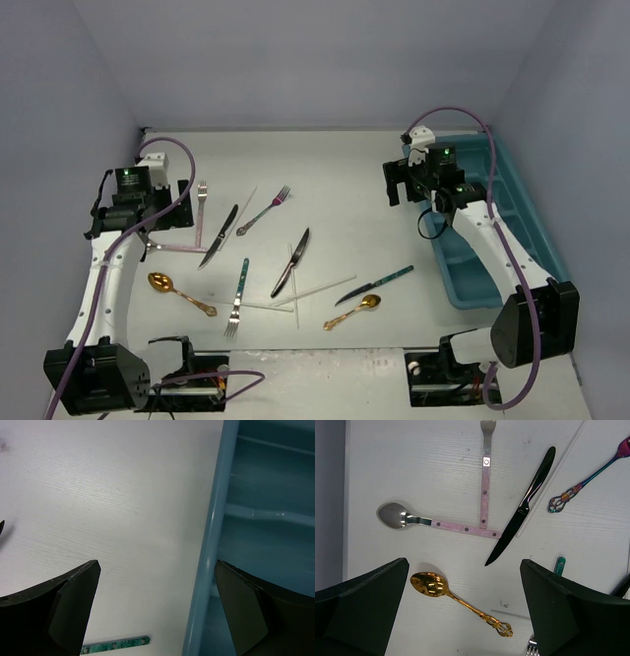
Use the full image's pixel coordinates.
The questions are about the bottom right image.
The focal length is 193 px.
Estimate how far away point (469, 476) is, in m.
0.309
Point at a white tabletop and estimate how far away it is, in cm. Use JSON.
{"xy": [413, 464], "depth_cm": 31.0}
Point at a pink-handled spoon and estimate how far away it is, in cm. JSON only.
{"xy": [438, 524], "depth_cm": 31.9}
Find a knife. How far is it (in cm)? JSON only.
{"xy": [524, 508], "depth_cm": 31.1}
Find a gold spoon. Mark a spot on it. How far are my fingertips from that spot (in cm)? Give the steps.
Where the fingertips would meet: pixel (463, 562), depth ~ 14.9 cm
Gold spoon: pixel (429, 585), depth ~ 31.8 cm
Forward = object depth - fingertip depth = 31.8 - 14.9 = 16.9 cm
Right of the fingertips ~ -6.2 cm
Down from the fingertips ~ 5.6 cm
Distance = sqrt(forward**2 + right**2 + down**2) = sqrt(16.9**2 + (-6.2)**2 + 5.6**2) = 18.9 cm
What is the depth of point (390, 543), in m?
0.328
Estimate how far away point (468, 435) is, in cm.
30.1
